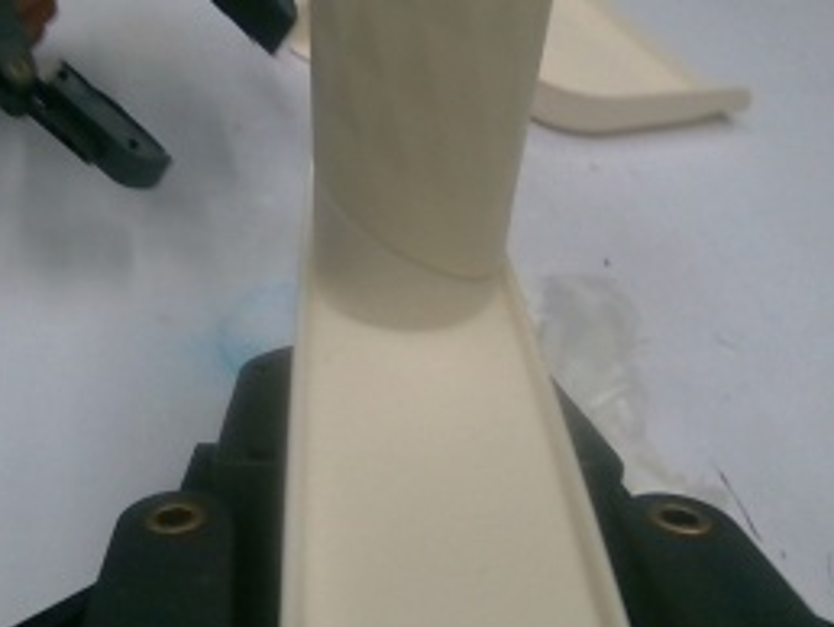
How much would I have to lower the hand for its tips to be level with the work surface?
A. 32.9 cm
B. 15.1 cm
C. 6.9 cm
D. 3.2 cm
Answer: C
